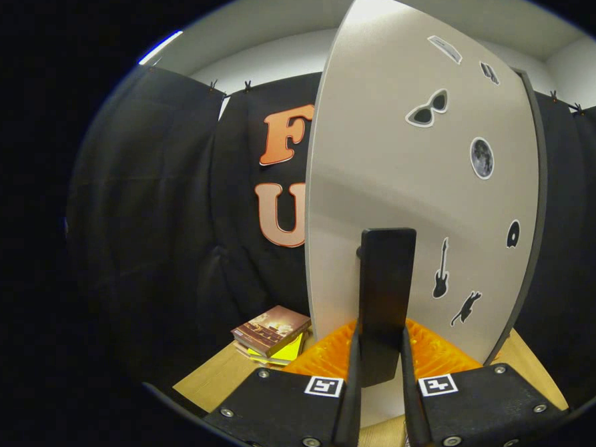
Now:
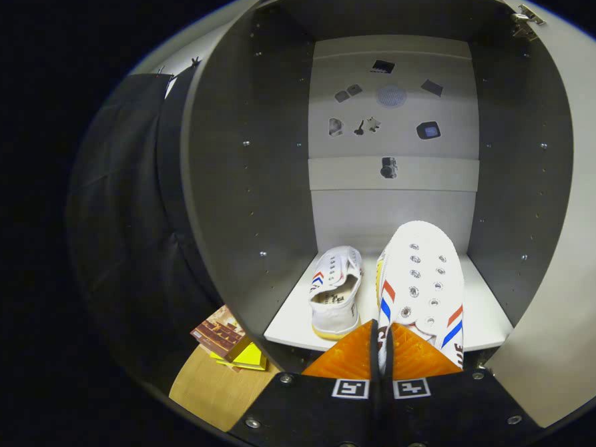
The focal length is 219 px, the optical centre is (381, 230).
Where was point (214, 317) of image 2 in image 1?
[256, 321]
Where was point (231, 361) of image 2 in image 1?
[268, 357]
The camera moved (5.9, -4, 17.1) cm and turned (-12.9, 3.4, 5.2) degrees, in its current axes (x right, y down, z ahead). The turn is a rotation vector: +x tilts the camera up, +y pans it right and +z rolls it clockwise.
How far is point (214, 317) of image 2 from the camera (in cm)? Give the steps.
Same point in image 1: (256, 321)
Lens distortion: too large to triangulate
Depth by eye ≈ 45.8 cm
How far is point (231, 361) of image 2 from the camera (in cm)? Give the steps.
Same point in image 1: (268, 357)
Lens distortion: too large to triangulate
Depth by eye ≈ 35.2 cm
